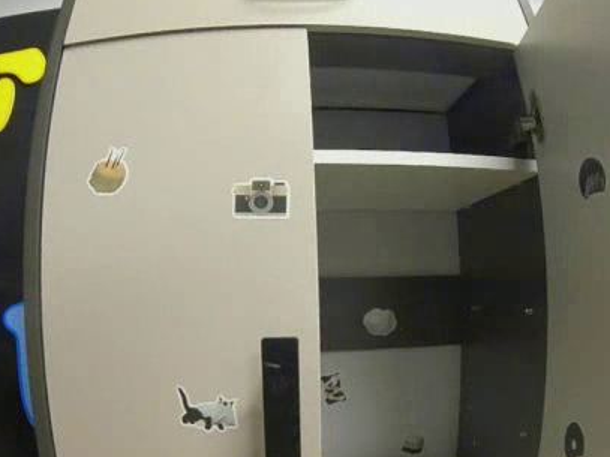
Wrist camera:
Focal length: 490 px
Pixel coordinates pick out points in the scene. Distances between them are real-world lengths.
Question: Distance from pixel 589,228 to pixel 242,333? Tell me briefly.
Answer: As the crow flies, pixel 242,333 to pixel 589,228 is 32.0 centimeters.

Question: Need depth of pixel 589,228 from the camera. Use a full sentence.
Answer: From the look of it, pixel 589,228 is 36.2 centimeters from the camera.

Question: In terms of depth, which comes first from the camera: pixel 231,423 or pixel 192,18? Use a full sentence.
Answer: Between pixel 192,18 and pixel 231,423, the nearer to the camera turns out to be pixel 231,423.

